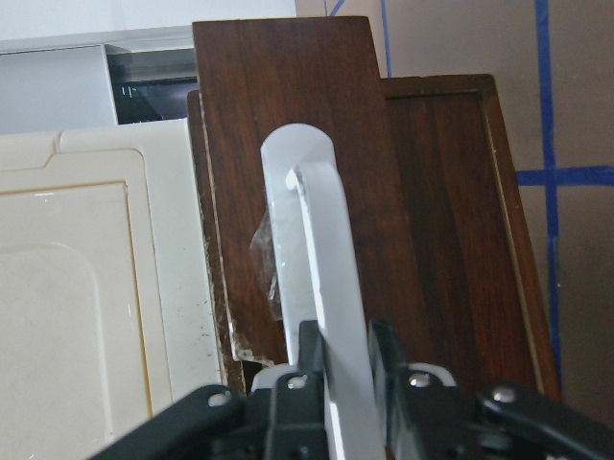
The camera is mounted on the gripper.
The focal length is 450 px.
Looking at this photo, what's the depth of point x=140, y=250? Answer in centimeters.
26.4 centimetres.

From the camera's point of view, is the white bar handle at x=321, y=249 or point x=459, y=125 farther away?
Point x=459, y=125.

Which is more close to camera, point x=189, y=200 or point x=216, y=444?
Point x=216, y=444.

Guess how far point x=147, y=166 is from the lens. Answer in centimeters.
27.1 centimetres.

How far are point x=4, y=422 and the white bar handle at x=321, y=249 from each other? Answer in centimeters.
22.1 centimetres.

